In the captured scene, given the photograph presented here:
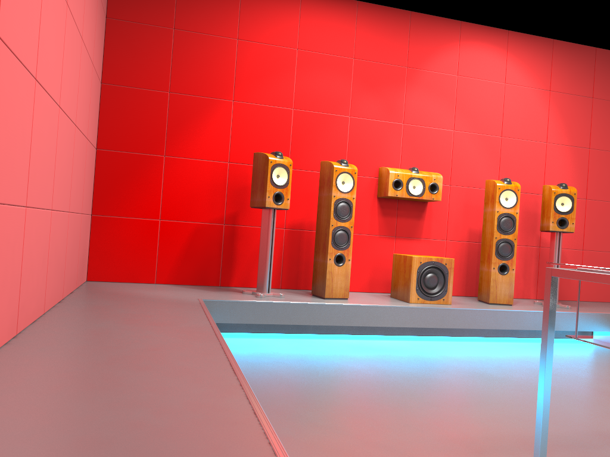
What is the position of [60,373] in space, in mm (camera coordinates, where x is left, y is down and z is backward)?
(739, 438, -1596)

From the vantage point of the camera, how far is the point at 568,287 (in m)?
5.13

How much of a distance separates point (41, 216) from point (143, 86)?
2036mm

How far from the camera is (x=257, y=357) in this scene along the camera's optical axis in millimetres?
2999

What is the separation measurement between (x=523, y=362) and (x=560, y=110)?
2.82 m

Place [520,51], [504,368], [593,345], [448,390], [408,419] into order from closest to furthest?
[408,419]
[448,390]
[504,368]
[593,345]
[520,51]

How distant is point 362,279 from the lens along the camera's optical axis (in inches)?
180

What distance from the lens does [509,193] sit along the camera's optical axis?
434cm

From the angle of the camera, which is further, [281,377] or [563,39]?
[563,39]

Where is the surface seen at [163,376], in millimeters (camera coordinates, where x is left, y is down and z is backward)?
(438, 460, -1635)

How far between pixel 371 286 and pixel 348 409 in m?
2.41

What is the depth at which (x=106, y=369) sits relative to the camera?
1676mm

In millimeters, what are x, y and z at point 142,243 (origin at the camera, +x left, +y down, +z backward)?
(1254, 117, -4080)

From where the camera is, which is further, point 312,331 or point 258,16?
point 258,16

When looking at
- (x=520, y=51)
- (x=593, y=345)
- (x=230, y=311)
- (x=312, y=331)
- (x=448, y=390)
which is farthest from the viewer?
(x=520, y=51)

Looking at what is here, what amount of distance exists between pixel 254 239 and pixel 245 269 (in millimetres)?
258

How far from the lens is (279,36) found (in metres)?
4.35

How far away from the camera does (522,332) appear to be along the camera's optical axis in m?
4.30

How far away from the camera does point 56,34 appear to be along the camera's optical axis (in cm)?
236

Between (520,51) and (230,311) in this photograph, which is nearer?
(230,311)

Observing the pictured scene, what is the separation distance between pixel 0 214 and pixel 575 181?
16.4 ft

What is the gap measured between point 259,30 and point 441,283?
2.50 m

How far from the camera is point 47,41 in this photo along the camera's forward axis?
2.21 metres
